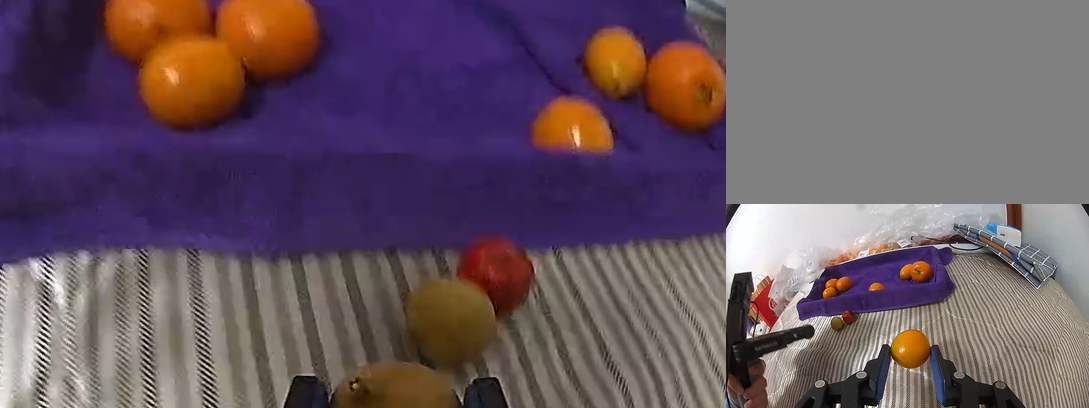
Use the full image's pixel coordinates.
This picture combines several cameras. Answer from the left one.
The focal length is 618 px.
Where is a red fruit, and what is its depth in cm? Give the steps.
Pixel: (498, 272)
Endpoints: (472, 245), (527, 298)
Apparent size = √((527 - 472)² + (298 - 245)²) = 76 px
Real size ≈ 2.4 cm
Distance = focal length × real size / apparent size = 618 × 2.4 / 76 = 19.5 cm
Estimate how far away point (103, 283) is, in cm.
16.8
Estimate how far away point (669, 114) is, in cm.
27.2
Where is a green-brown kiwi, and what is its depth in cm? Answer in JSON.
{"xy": [451, 319], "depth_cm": 16.9}
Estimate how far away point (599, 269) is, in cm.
22.1
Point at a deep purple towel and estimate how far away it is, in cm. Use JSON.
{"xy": [363, 166], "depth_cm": 17.6}
